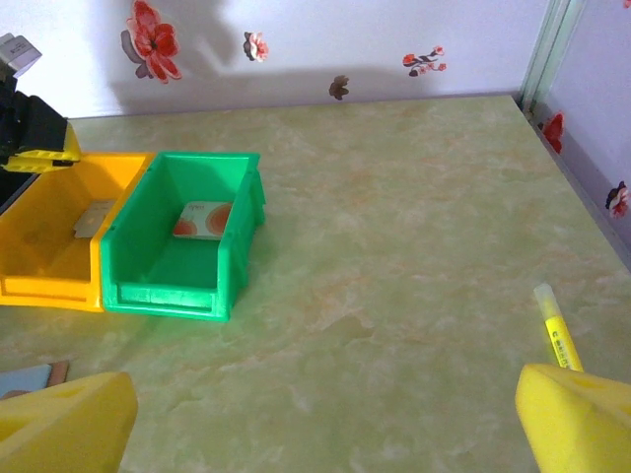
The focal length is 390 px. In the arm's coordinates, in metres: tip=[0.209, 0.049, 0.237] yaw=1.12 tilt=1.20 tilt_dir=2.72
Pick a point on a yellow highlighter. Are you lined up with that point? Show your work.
Yellow highlighter: at (566, 354)
Spot straight below the gripper: below the image
Error right in the image ≈ 0.185 m
Error up in the image ≈ 0.109 m
Image right, in the arm's axes = (cos(yaw), sin(yaw)) = (cos(1.12), sin(1.12)) = (0.436, 0.900)
Image up, in the arm's axes = (-sin(yaw), cos(yaw)) = (-0.900, 0.436)
Move = error right · image right + error up · image up = 0.185 · (0.436, 0.900) + 0.109 · (-0.900, 0.436) = (-0.017, 0.214) m
Target = tip + move = (0.209, 0.049) + (-0.017, 0.214) = (0.192, 0.263) m
Distance to move = √((-0.017)² + 0.214²) = 0.215 m
Lined up (within 0.02 m)? 0.215 ≥ 0.02, so no
